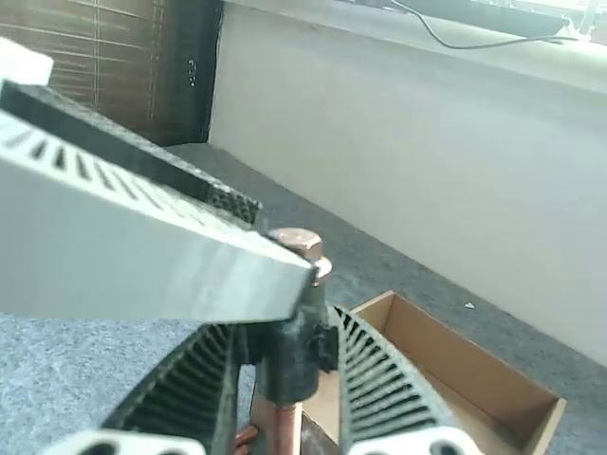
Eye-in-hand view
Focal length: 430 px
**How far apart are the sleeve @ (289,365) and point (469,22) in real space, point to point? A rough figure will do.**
405 mm.

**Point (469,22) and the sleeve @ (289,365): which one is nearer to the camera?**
The sleeve @ (289,365).

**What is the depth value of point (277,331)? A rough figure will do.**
108 mm.

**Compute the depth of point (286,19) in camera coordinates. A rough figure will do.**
611 mm.

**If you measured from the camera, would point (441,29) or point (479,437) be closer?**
Point (479,437).

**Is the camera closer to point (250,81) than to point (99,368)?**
No.

